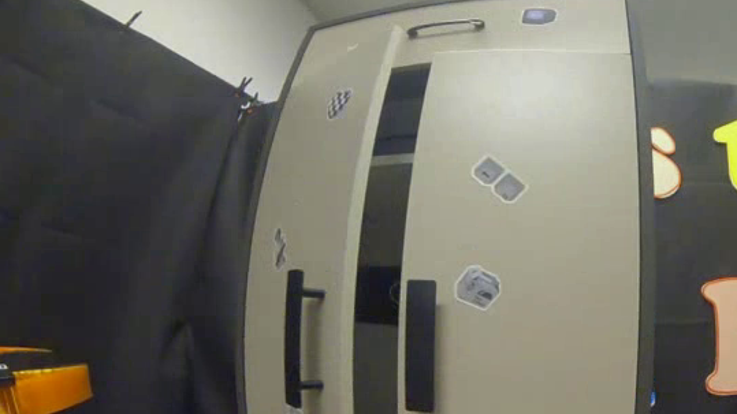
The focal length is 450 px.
How much extra depth does the point at (695,410) have over the point at (484,327) in inches? Just the number. -> 9.8
Tell me if the point at (672,370) is beyond 50 inches from the camera. -> No
Say the depth of the point at (278,355). Use inches. Just the number. -> 19.1
